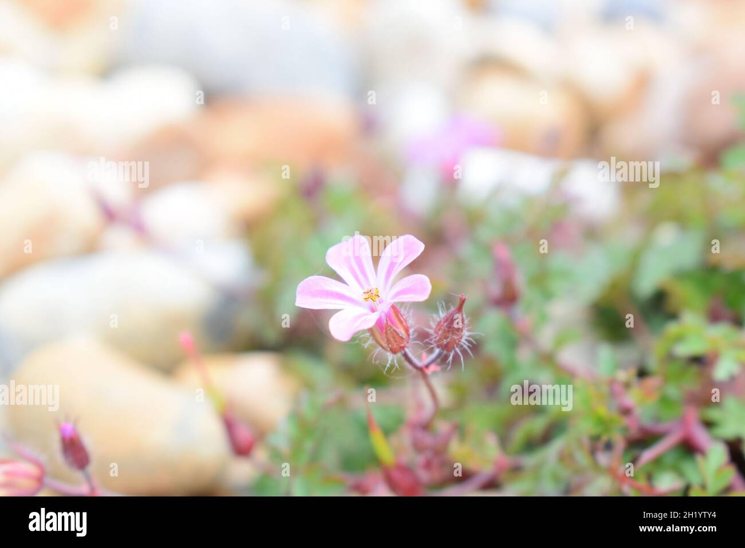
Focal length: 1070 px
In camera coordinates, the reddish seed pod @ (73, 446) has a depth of fourteen centimetres.
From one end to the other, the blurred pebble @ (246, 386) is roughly two centimetres.
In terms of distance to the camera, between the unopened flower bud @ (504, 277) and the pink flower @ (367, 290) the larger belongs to the unopened flower bud.
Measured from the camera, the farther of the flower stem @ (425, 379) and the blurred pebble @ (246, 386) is the blurred pebble.
